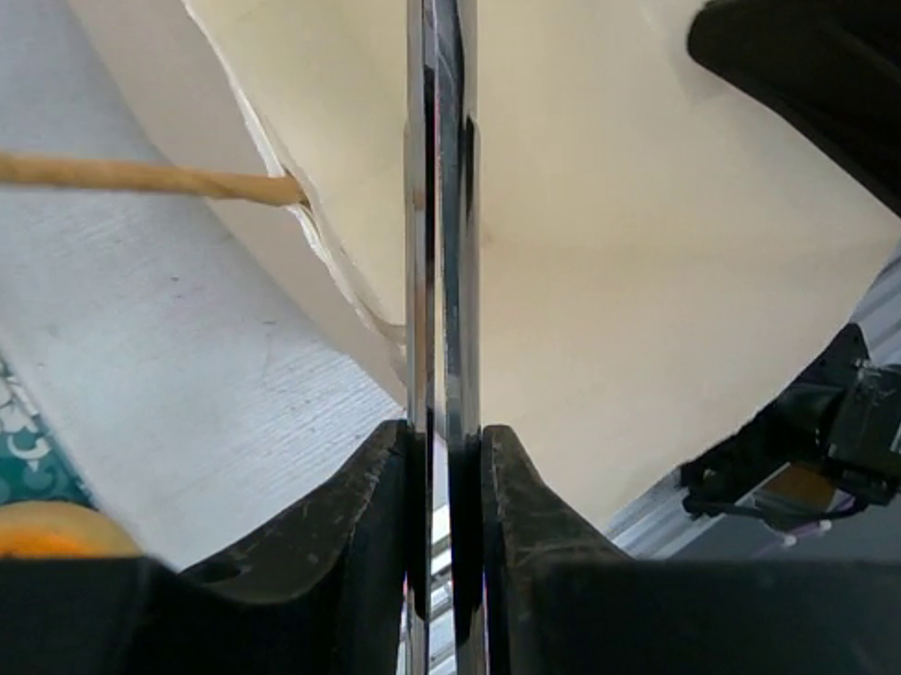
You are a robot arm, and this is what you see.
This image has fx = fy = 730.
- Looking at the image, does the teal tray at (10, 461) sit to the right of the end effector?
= No.
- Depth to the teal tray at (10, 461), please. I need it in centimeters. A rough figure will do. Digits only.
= 38
